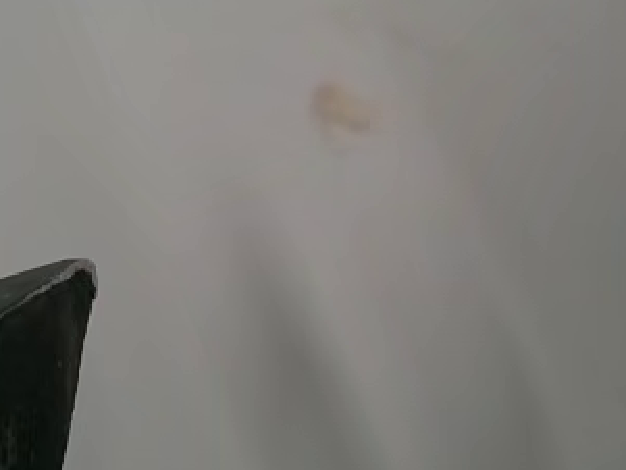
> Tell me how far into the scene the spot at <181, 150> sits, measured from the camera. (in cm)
approximately 15.5 centimeters
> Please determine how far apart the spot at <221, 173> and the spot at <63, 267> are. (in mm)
approximately 63 millimeters
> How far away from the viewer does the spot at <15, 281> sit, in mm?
approximately 87 millimeters
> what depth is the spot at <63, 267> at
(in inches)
approximately 3.6 inches
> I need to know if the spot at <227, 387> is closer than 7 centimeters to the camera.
no
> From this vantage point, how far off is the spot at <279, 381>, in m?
approximately 0.146 meters
